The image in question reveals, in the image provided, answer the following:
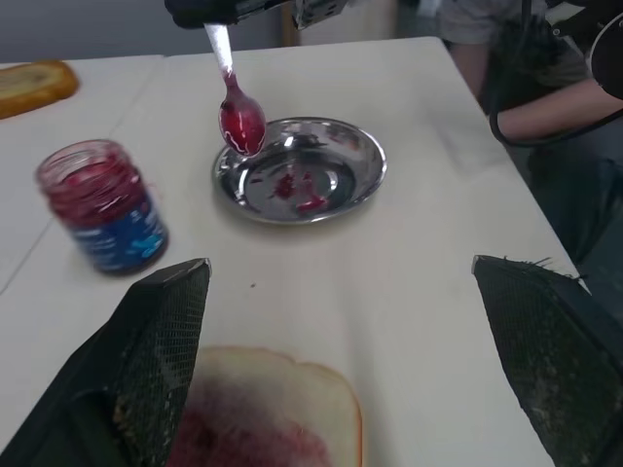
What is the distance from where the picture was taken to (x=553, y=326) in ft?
0.227

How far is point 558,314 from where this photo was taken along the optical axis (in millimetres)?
68

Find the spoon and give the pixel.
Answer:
(240,120)

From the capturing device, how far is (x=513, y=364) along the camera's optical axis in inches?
3.25

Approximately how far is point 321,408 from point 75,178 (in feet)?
0.628

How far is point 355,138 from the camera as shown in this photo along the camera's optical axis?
33.6 cm

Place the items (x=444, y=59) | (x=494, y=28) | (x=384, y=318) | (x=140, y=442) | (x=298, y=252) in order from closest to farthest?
(x=140, y=442)
(x=384, y=318)
(x=298, y=252)
(x=444, y=59)
(x=494, y=28)

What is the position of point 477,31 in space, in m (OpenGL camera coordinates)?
(0.367, 0.458, -0.850)

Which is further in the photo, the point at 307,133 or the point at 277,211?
the point at 307,133

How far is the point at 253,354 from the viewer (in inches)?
8.82

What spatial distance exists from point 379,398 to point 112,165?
0.678 feet

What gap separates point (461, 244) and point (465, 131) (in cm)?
15.1

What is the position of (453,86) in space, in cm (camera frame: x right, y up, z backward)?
(16.2, 17.4, -44.0)

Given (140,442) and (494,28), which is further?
(494,28)

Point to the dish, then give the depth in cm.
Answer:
(365, 164), 32.3 cm

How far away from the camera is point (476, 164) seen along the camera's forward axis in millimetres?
336

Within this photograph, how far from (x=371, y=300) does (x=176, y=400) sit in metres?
0.184

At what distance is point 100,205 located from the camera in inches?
9.16

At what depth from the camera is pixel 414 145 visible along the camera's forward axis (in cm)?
36.2
